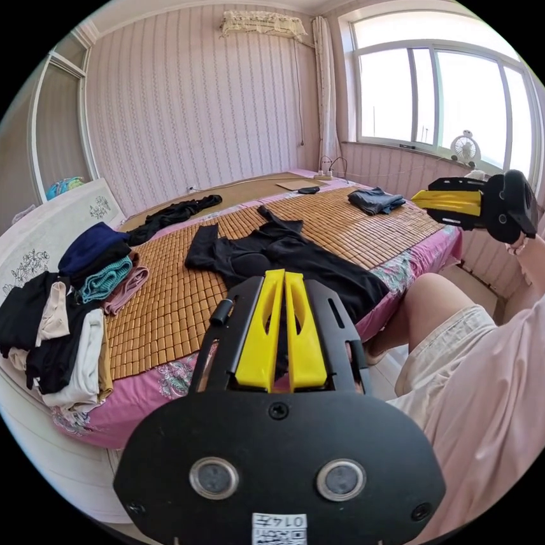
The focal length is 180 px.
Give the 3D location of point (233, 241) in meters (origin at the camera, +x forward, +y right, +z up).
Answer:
(0.787, -0.174, 0.138)

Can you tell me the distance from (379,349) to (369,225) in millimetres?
610

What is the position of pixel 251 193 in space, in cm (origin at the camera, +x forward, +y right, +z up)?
(140.1, -18.4, 65.2)

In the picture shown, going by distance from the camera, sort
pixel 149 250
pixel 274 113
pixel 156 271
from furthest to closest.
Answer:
pixel 274 113 → pixel 149 250 → pixel 156 271

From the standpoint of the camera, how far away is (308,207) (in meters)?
1.018

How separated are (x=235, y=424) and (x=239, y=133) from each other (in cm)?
228.3

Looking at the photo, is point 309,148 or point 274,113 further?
point 309,148

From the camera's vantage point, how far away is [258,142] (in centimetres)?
177.4

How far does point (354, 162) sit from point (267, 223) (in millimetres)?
1890

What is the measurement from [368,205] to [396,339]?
0.743 meters

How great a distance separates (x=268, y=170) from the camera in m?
2.027

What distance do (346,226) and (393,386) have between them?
0.856m

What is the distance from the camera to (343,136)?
5.989 ft

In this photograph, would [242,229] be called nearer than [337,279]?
No

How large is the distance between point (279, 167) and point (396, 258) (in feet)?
6.577

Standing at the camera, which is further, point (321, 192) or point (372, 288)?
point (321, 192)

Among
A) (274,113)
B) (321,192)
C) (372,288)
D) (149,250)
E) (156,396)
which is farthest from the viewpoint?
(274,113)

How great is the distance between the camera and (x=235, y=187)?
169.0 cm

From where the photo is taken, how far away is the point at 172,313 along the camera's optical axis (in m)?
0.492

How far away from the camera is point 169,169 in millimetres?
1532

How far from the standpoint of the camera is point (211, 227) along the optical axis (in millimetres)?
945

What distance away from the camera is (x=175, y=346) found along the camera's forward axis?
1.335ft

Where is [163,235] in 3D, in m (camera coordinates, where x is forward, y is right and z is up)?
(0.983, -0.678, 0.223)
